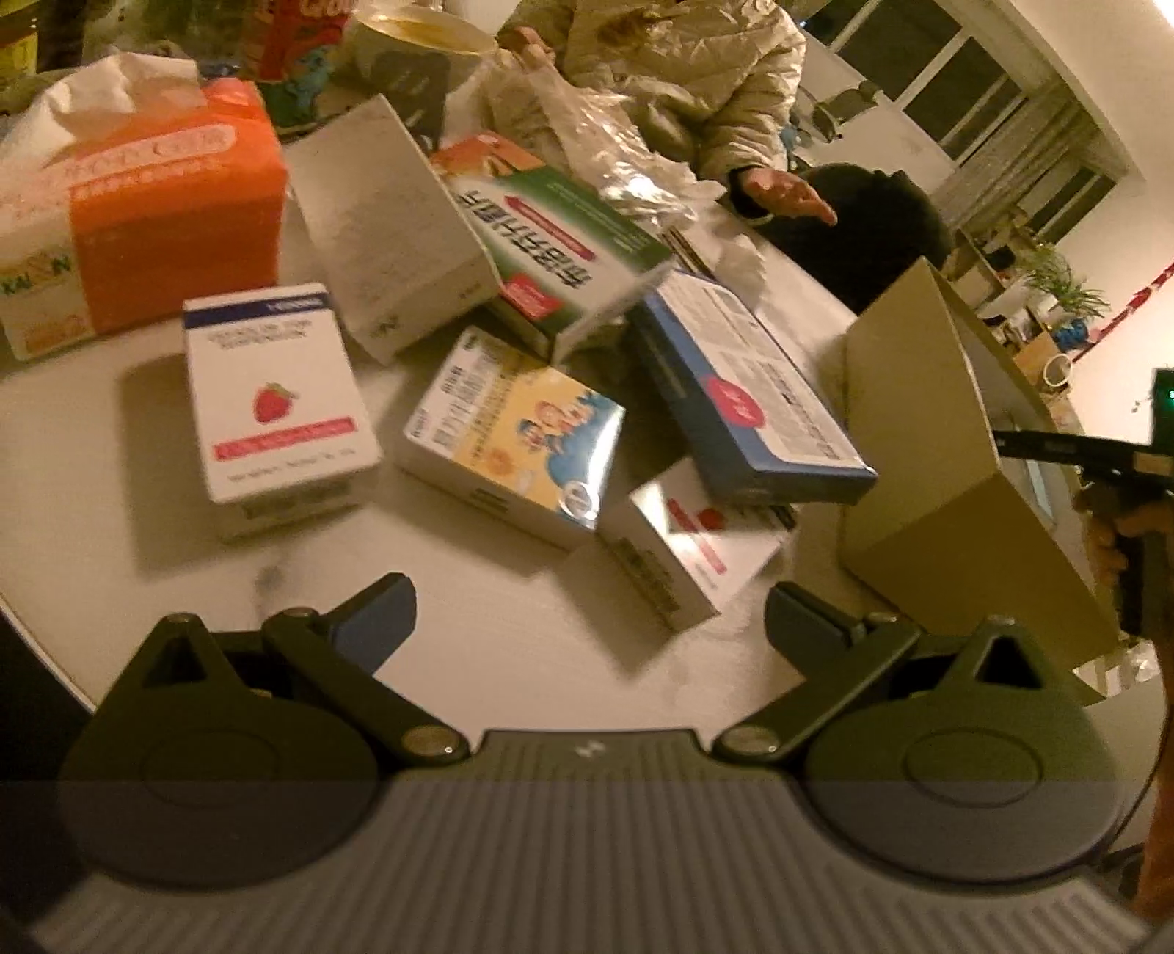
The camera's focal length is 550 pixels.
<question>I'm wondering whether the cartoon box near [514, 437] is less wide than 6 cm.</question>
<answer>No</answer>
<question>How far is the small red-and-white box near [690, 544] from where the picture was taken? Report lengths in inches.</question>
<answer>That's 8.1 in.</answer>
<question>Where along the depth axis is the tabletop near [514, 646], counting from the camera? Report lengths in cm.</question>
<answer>It's roughly 18.1 cm from the lens.</answer>
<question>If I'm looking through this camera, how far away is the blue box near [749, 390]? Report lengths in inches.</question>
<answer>It's 9.9 in away.</answer>
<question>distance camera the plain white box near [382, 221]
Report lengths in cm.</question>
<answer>Roughly 19.7 cm from the viewpoint.</answer>
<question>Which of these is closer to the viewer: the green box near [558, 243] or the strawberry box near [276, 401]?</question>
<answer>The strawberry box is closer.</answer>
